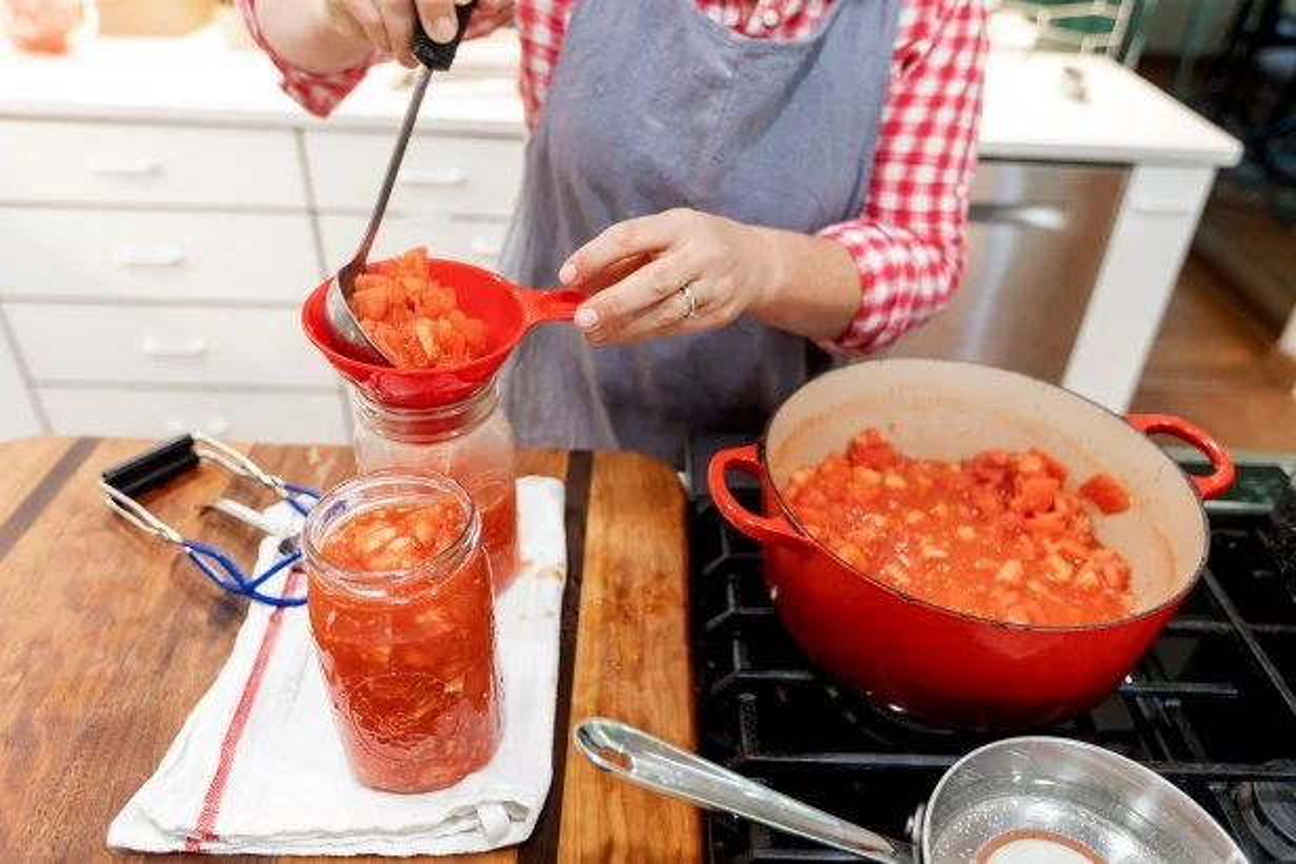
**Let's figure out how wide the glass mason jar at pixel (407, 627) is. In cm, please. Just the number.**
9.3

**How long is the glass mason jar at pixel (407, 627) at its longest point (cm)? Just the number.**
17.1

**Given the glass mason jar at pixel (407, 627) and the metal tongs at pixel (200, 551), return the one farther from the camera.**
metal tongs

